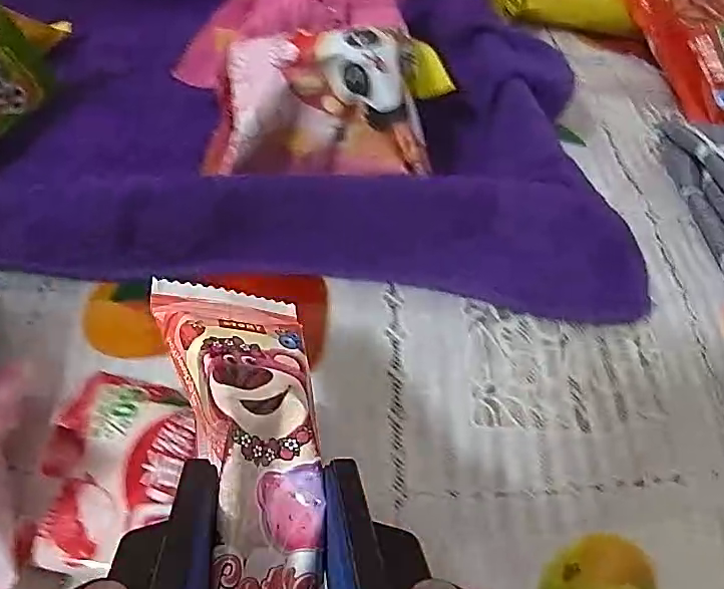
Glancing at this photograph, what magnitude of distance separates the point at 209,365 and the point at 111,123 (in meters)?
0.186

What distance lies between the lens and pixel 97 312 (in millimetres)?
195

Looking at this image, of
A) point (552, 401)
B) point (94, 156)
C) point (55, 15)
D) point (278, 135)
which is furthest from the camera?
point (55, 15)

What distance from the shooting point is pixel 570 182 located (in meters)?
0.202

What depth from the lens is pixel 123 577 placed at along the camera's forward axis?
7.5cm

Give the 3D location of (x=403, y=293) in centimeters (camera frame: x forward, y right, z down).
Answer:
(20.9, 1.4, 0.0)

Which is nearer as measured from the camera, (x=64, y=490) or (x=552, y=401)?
(x=64, y=490)

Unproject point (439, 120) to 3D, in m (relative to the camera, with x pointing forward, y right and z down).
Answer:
(0.267, 0.036, -0.077)

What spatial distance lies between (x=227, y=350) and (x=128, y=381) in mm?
68

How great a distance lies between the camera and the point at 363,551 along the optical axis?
8.3cm

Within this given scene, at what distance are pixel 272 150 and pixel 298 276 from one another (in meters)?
0.049

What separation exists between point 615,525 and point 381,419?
8.0cm

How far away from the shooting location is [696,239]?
25.0 cm

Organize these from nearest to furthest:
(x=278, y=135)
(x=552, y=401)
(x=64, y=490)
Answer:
(x=64, y=490), (x=552, y=401), (x=278, y=135)

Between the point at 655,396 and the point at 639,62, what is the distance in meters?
0.256

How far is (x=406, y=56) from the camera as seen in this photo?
0.236 meters

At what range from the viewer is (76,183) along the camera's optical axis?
18.8 cm

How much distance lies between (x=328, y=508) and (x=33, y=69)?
0.256 metres

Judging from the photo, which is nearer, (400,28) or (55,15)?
(400,28)

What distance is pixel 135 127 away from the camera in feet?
0.848

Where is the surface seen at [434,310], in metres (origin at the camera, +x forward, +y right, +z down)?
(0.207, 0.025, 0.005)

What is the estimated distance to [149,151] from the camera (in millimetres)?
248

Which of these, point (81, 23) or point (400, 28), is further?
point (81, 23)
